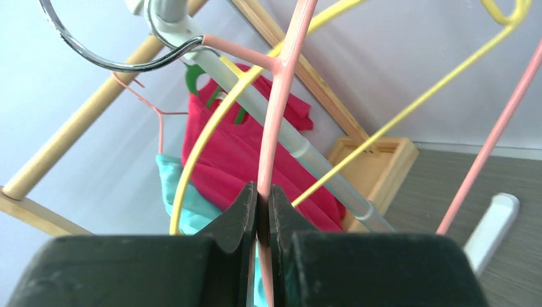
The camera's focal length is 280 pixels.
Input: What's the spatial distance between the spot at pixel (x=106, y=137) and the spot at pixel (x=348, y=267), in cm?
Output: roughly 64.9 centimetres
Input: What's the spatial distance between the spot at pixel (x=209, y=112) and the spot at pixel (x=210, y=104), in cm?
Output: roughly 3.7 centimetres
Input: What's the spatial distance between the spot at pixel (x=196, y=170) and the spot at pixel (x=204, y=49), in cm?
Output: roughly 19.9 centimetres
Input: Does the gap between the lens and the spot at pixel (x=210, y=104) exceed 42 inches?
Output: no
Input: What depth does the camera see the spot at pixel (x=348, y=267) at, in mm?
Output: roughly 32 millimetres
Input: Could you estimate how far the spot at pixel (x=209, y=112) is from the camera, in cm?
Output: roughly 46.1 centimetres
